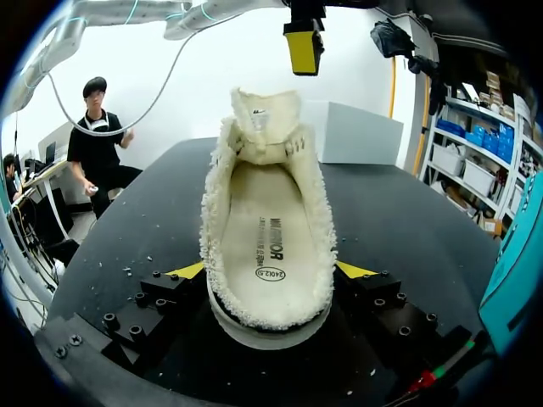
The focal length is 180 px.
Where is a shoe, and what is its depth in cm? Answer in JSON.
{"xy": [265, 316], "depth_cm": 6.6}
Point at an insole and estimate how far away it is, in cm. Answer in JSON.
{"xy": [269, 233], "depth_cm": 11.6}
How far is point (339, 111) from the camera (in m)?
0.338
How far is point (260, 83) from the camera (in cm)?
119.7
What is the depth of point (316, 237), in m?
0.096
